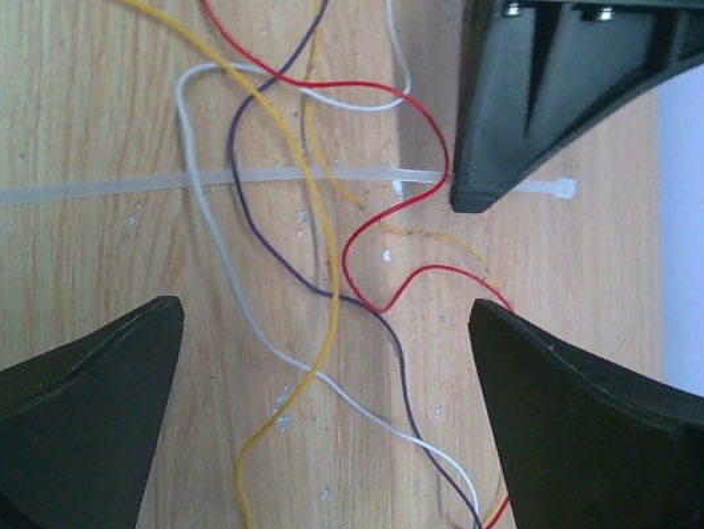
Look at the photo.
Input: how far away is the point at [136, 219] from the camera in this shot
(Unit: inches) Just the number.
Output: 6.3
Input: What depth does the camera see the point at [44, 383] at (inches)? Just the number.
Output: 3.3
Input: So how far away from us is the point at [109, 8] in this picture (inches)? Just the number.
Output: 6.0
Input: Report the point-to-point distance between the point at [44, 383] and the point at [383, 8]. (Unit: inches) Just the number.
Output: 8.7
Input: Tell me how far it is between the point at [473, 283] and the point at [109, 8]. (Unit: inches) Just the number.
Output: 8.9
